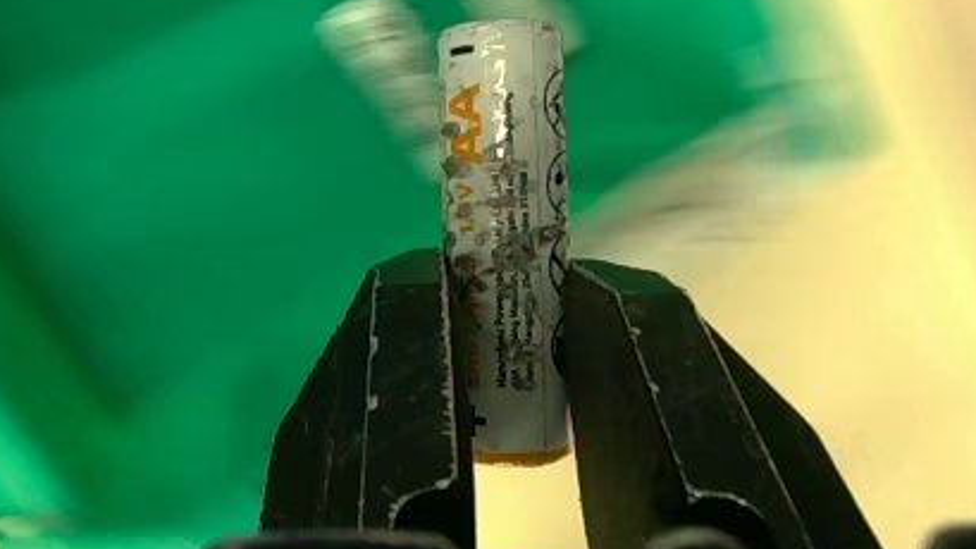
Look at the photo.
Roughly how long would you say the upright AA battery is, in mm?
48 mm
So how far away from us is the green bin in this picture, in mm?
197 mm
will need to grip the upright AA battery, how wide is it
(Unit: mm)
13 mm
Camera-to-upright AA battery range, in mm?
100 mm
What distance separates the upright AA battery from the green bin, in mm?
131 mm
